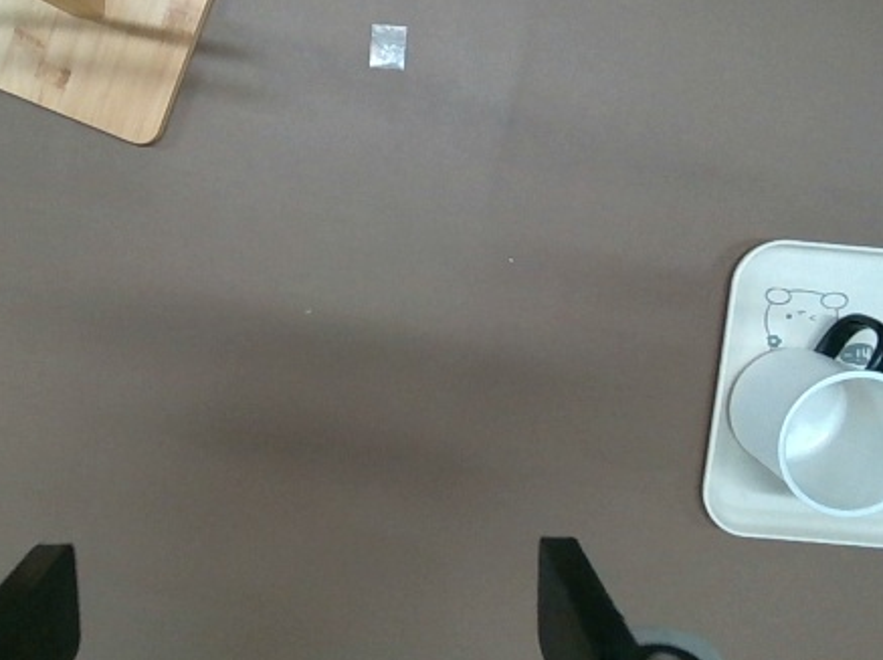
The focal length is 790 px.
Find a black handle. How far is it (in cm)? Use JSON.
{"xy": [847, 325], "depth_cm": 53.5}
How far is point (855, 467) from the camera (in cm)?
52.8
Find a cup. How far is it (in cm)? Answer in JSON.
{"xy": [843, 430], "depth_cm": 55.8}
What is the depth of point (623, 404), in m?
0.568
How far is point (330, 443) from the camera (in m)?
0.571
